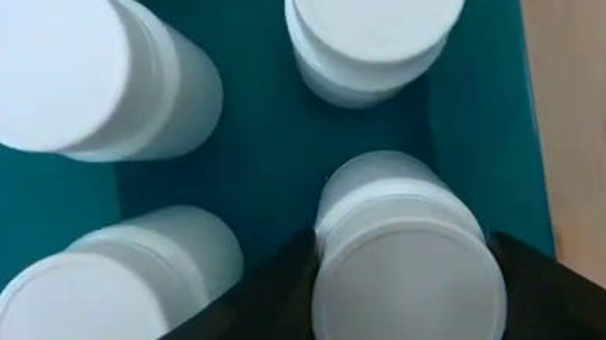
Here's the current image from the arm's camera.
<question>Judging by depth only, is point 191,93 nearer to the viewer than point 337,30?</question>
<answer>No</answer>
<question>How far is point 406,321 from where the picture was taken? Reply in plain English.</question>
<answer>Estimated at 0.091 meters.</answer>
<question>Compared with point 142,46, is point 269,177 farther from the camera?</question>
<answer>Yes</answer>
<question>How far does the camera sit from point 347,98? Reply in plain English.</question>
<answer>I'd estimate 0.147 meters.</answer>
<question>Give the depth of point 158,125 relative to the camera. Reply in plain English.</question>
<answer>Maybe 0.126 meters.</answer>
